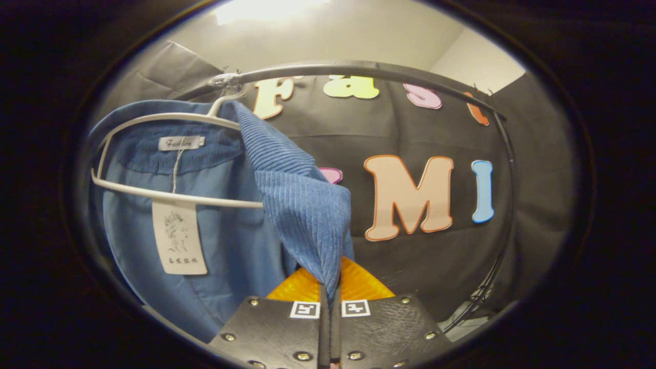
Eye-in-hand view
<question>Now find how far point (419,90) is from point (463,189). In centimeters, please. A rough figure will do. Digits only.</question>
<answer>56</answer>
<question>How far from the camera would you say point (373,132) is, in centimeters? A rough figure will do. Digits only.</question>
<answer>52</answer>
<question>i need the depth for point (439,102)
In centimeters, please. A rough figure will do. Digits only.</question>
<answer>55</answer>
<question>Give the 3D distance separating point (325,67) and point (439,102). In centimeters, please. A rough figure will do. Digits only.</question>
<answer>73</answer>
